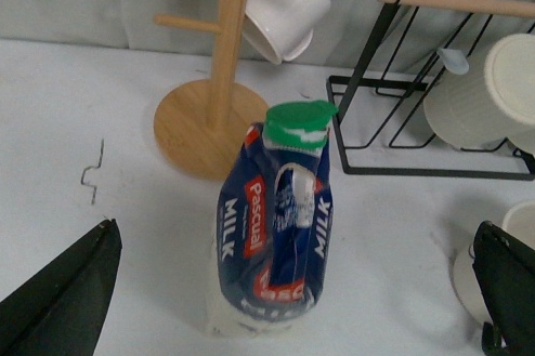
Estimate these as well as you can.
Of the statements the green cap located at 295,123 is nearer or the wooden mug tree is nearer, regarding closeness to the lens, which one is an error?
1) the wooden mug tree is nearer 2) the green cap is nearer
1
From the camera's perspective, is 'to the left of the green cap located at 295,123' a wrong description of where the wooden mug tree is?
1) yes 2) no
2
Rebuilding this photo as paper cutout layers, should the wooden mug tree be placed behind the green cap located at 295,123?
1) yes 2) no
1
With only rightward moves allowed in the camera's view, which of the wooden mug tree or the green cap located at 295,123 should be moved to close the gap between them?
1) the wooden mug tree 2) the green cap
1
